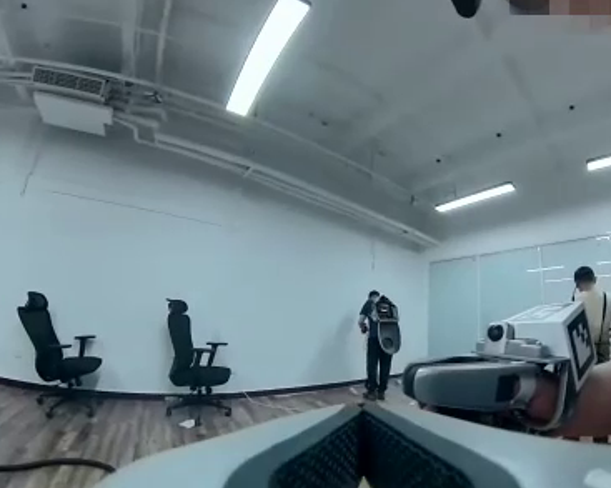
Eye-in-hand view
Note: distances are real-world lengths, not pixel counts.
The direct distance between the spot at pixel (353, 287) and the spot at pixel (300, 378) works out to 1.70 m.
The depth of the spot at pixel (410, 135) is 3.45 m.
Given the spot at pixel (523, 287) and the spot at pixel (157, 350), the farther one from the lens is the spot at pixel (523, 287).
